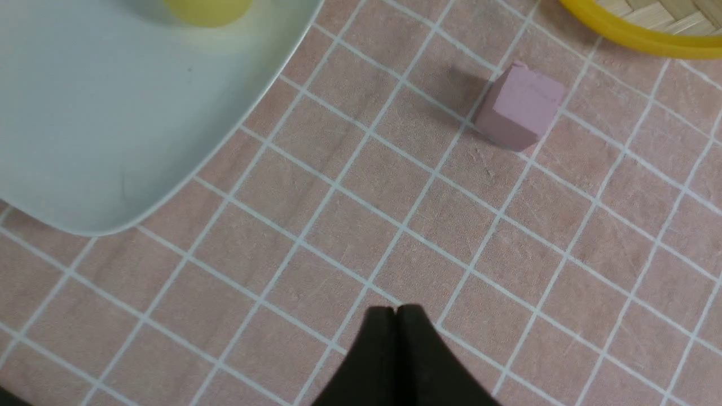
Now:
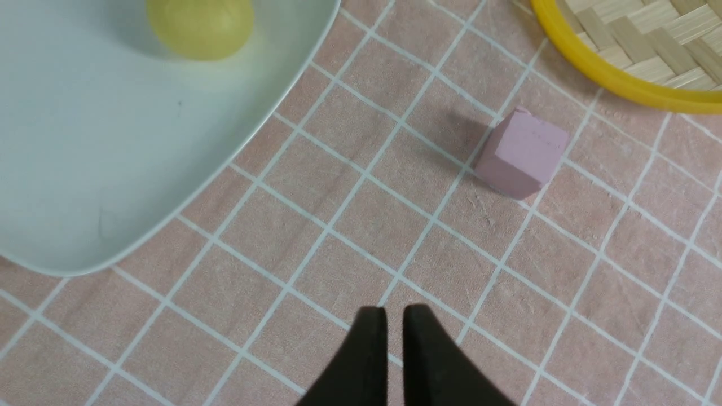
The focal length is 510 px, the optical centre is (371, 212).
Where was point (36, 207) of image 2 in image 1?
[62, 173]
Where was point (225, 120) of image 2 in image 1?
[233, 84]
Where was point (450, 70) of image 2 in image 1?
[450, 25]
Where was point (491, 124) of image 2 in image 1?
[490, 78]
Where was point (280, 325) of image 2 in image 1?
[294, 275]
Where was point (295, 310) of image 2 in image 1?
[307, 261]
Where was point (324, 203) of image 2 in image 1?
[331, 161]
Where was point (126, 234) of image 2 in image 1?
[147, 195]
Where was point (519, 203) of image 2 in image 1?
[518, 154]
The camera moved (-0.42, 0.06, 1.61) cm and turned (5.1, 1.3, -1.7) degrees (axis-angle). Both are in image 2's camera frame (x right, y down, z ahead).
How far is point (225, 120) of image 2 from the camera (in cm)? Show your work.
Same point in image 1: (233, 84)
Lens distortion: small
Corrected for the turn = (233, 84) rotated by (-5.1, -1.3, 1.7) degrees = (226, 127)
Parallax in y = 127 − 120 = 7 px, too small to triangulate
Depth by eye ≈ 28.8 cm
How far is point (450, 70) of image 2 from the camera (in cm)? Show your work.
Same point in image 1: (450, 25)
Lens distortion: small
Corrected for the turn = (450, 25) rotated by (-5.1, -1.3, 1.7) degrees = (441, 78)
Parallax in x = 441 − 450 = -9 px, too small to triangulate
Depth by eye ≈ 32.3 cm
